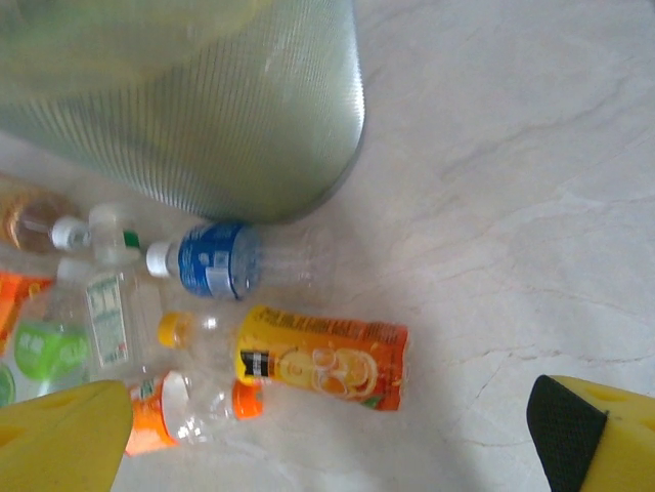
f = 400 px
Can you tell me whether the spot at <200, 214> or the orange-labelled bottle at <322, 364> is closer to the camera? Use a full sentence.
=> Comparing how far the spot at <200, 214> and the orange-labelled bottle at <322, 364> are from the camera, the nearer is the orange-labelled bottle at <322, 364>.
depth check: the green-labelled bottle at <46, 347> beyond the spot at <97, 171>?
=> yes
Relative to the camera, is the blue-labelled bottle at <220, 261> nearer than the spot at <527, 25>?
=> yes
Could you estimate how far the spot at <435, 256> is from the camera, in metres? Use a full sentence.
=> The distance from the camera to the spot at <435, 256> is 0.340 m.
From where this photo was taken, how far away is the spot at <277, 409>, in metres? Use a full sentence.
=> Measured from the camera, the spot at <277, 409> is 0.341 m away.
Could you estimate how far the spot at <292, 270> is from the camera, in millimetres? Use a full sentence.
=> The distance between the lens and the spot at <292, 270> is 361 mm.
